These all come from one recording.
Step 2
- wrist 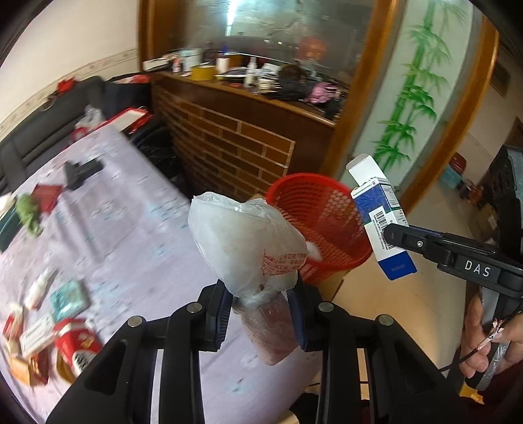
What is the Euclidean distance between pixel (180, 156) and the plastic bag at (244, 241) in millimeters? 1092 mm
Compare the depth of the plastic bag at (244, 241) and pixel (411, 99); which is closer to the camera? The plastic bag at (244, 241)
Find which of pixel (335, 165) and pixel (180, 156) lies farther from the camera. Pixel (180, 156)
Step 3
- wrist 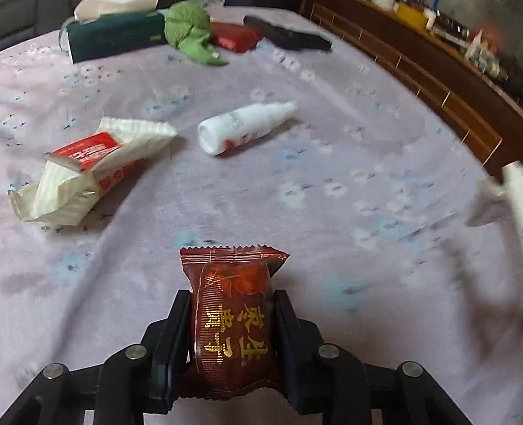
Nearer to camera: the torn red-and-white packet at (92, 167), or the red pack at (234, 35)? The torn red-and-white packet
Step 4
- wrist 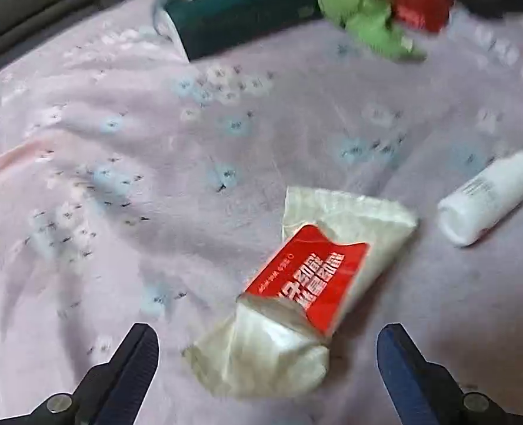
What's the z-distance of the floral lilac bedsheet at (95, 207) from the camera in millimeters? 238 mm
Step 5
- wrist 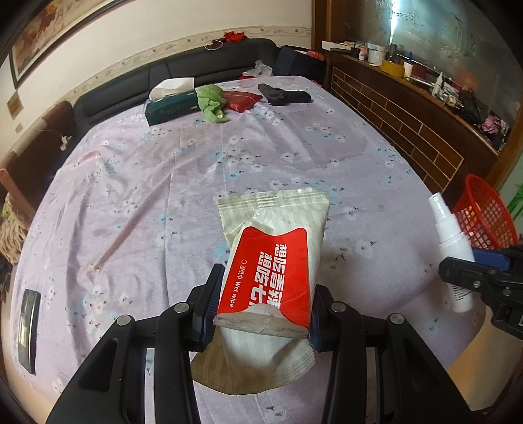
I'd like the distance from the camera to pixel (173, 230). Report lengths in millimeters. 233 mm
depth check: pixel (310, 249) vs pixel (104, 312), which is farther Pixel (104, 312)
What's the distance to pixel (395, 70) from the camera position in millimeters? 483 mm
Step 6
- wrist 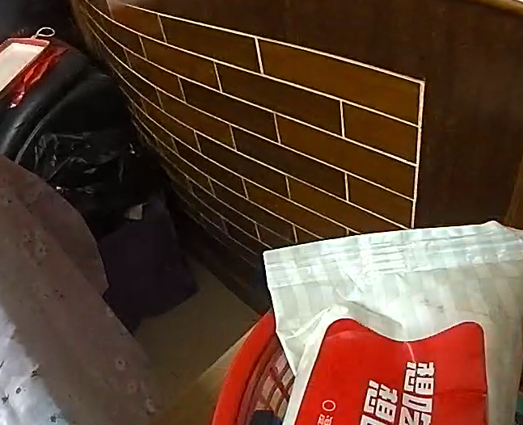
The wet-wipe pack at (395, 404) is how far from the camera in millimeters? 88 mm
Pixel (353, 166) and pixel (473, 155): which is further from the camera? Pixel (353, 166)
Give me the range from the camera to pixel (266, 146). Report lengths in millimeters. 654 mm
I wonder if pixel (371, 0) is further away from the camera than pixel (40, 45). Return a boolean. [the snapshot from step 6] False
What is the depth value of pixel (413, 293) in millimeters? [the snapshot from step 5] 165 mm
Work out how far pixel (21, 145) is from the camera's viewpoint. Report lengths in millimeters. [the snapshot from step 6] 937 mm
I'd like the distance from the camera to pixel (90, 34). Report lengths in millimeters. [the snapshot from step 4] 414 mm
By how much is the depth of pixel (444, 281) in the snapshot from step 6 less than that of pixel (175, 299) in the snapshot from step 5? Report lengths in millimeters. 74 mm
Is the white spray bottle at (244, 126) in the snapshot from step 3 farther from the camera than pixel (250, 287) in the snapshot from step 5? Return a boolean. True
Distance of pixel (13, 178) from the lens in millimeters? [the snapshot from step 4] 282 mm
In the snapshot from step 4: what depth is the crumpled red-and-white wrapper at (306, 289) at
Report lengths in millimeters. 149 mm
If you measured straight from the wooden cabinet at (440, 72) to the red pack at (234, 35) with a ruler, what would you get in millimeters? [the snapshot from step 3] 620 mm
